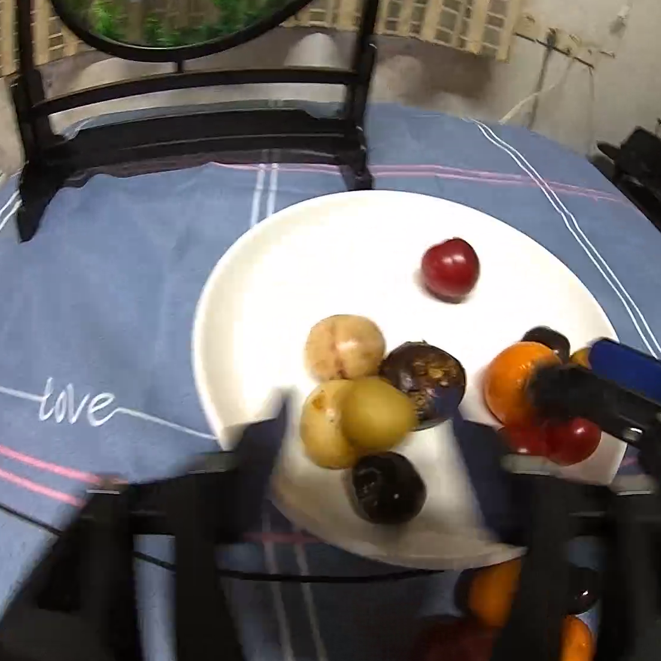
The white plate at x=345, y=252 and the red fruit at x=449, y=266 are 0.072 metres apart.
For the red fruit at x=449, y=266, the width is 0.038 metres.
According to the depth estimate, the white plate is 0.250 metres from the camera.
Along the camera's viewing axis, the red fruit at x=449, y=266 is 0.222 metres out.
